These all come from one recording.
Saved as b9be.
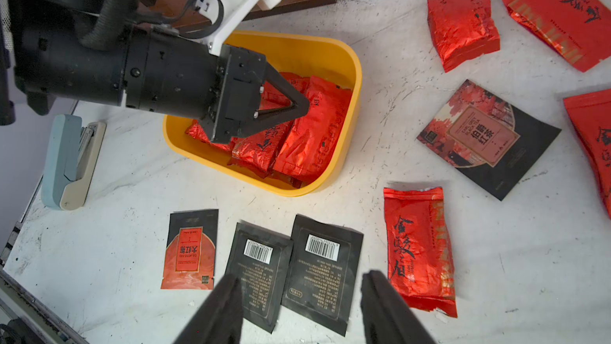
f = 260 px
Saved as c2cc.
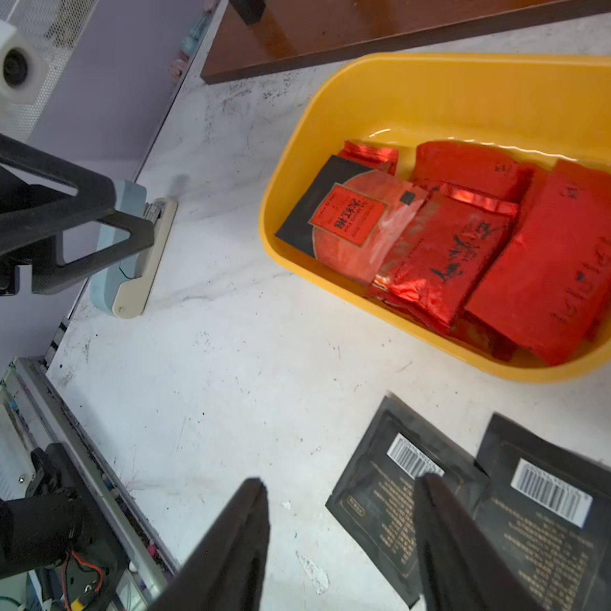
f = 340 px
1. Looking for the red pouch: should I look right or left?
Right
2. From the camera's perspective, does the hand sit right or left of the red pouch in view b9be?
Left
